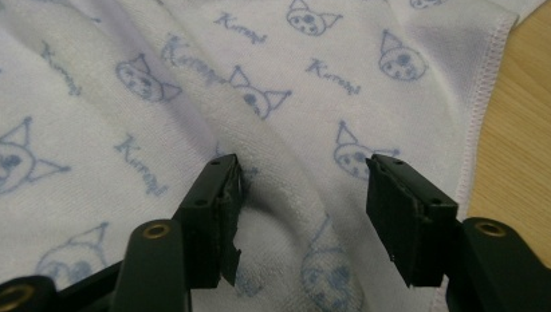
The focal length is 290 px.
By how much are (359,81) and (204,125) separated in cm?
7.5

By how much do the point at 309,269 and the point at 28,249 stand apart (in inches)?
3.29

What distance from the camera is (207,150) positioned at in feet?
0.339

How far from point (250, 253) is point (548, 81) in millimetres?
188

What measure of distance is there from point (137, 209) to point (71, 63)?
62mm

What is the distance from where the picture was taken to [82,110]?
10.3 centimetres

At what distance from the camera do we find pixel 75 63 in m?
0.108

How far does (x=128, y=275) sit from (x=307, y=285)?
0.175 feet

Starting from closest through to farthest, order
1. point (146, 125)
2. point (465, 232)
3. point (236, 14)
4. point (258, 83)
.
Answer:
1. point (465, 232)
2. point (146, 125)
3. point (258, 83)
4. point (236, 14)

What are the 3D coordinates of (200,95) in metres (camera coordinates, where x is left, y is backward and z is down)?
(0.027, -0.106, -0.022)

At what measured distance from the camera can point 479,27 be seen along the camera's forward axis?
150 millimetres

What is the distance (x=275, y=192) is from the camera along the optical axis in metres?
0.095

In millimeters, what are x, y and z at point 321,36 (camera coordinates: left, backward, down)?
(-23, -146, -60)

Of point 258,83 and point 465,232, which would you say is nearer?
point 465,232

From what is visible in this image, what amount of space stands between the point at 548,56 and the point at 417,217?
17.5 cm

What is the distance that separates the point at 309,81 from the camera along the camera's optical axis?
0.130 meters

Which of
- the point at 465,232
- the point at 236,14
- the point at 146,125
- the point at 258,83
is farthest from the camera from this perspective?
the point at 236,14

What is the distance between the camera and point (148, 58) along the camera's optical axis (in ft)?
0.383

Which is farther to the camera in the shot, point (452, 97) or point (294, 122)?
point (452, 97)

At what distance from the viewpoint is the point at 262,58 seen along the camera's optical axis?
0.438 feet

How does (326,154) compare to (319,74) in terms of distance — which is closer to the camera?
(326,154)

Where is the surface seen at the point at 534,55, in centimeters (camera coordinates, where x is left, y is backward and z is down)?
(-15.0, -16.6, -5.8)

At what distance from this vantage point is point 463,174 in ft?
0.381
